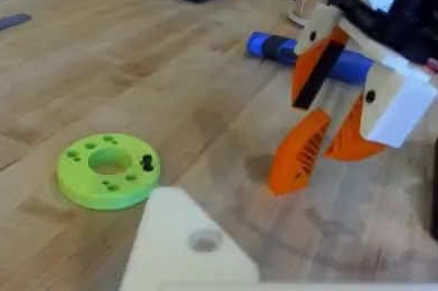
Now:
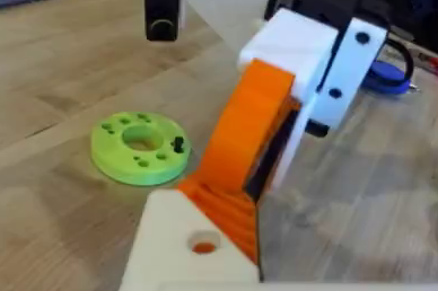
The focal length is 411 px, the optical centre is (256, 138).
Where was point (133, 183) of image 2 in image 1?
[105, 208]
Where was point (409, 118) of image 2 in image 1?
hidden
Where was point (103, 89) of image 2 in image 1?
[66, 115]
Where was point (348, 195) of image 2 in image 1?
[325, 189]
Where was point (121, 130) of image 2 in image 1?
[87, 155]
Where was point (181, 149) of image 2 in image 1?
[150, 167]
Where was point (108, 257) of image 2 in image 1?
[86, 288]
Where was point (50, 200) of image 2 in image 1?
[20, 238]
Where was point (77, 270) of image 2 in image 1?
out of view
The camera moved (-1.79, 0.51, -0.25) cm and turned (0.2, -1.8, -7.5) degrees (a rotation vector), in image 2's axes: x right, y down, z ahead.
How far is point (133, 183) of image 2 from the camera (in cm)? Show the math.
Match in image 1: (105, 208)
Lens distortion: small
Without the rotation = (105, 208) rotated by (-0.2, 1.8, 7.5) degrees = (112, 189)
Disparity in x = 112 − 133 = -21 px
Pixels from centre = 112 − 256 = -144 px
Depth = (focal length × move right − pixels from centre × move ahead) ÷ disparity = (411 × (-1.79) − (-144) × (-0.25)) ÷ (-21) = (-735.69 − 36) ÷ (-21) = -771.69 ÷ (-21) = 36.7 cm
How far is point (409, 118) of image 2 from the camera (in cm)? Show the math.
Match in image 1: hidden, so can't triangulate
Depth by eye ≈ 61.3 cm
